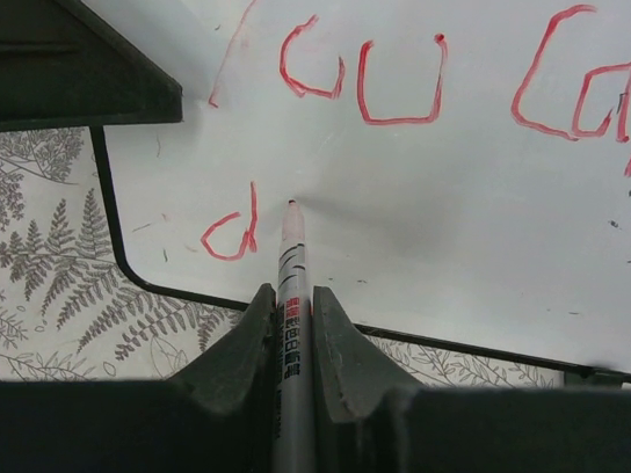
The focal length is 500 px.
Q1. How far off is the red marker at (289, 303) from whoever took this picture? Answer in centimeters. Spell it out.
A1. Fourteen centimetres

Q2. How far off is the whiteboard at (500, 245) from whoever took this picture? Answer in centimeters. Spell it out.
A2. Twenty centimetres

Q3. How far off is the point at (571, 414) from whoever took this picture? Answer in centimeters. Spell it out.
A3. Three centimetres

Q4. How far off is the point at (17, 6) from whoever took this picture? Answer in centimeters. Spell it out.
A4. Fourteen centimetres

